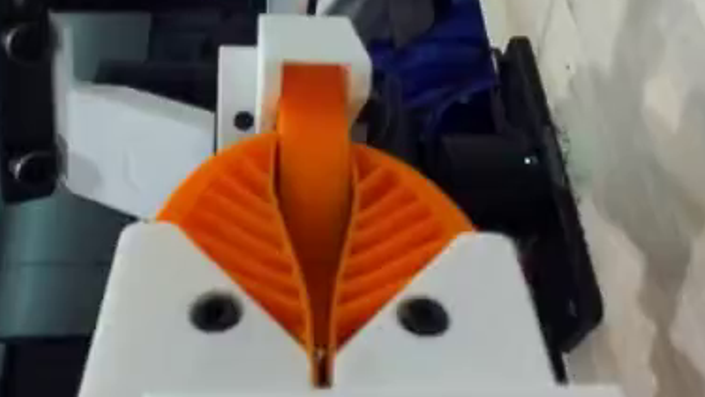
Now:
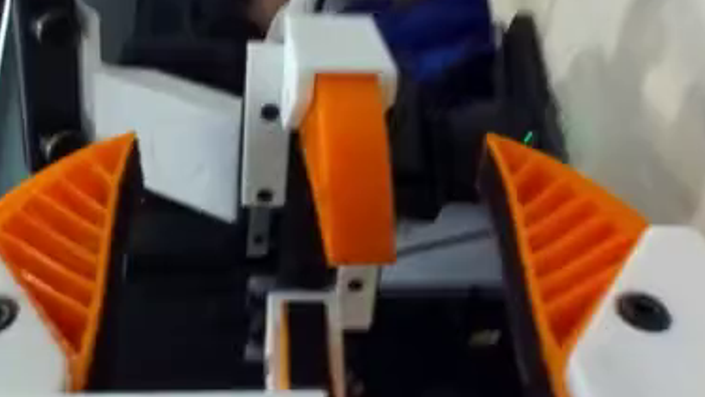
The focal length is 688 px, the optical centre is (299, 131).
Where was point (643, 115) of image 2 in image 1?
[645, 129]
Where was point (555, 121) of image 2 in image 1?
[555, 143]
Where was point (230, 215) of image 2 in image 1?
hidden
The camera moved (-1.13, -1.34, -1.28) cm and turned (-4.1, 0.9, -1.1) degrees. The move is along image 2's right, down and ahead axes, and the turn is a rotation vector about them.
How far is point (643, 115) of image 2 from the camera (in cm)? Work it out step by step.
In image 1: (645, 129)
Lens distortion: small
With the camera's turn undone = (645, 129) rotated by (4.1, -0.9, 1.1) degrees = (633, 86)
Shift in y = 86 - 115 = -29 px
Pixels from centre = 86 - 131 = -45 px
Depth = (focal length * move down - pixels from centre * move ahead) / shift = (688 * (-1.34) - (-45) * (-1.28)) / (-29) = (-921.92 - 57.6) / (-29) = -979.52 / (-29) = 33.8 cm
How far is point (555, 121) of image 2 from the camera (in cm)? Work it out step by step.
In image 1: (555, 143)
Lens distortion: small
With the camera's turn undone = (555, 143) rotated by (4.1, -0.9, 1.1) degrees = (543, 99)
Shift in y = 99 - 121 = -22 px
Pixels from centre = 99 - 131 = -32 px
Depth = (focal length * move down - pixels from centre * move ahead) / shift = (688 * (-1.34) - (-32) * (-1.28)) / (-22) = (-921.92 - 40.96) / (-22) = -962.88 / (-22) = 43.8 cm
